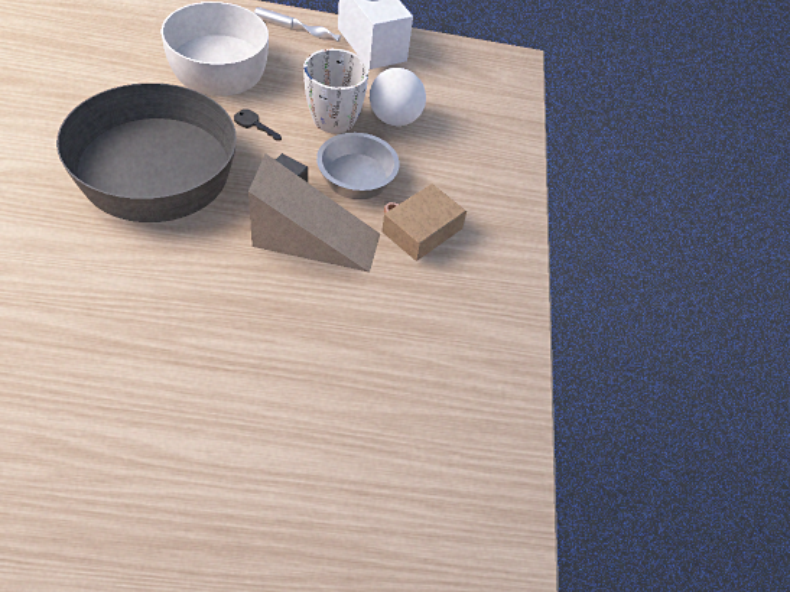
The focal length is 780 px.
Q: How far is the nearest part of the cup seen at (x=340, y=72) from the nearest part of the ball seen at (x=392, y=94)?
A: 0.6cm.
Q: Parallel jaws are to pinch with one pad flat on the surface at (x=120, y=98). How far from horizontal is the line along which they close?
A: 12°.
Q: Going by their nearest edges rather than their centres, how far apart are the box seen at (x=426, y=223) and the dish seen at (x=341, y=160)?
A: 2.7cm.
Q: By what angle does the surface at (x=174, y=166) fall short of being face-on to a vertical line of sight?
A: 0°.
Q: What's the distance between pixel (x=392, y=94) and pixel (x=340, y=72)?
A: 6.0cm.
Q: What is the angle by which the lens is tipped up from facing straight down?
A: 37°.
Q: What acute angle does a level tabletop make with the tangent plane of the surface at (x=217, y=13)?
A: 87°.
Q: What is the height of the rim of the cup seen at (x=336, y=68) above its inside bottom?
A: 5.4cm.
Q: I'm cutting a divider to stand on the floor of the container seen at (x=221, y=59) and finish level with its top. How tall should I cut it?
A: 3.4cm.
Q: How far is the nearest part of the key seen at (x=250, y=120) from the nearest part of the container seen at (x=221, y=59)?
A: 2.4cm.
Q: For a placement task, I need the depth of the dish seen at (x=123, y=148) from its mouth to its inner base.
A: 3.3cm.
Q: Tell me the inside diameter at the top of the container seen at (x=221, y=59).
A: 9.3cm.
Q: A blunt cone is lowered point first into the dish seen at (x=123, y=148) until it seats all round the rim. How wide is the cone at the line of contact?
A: 13.6cm.
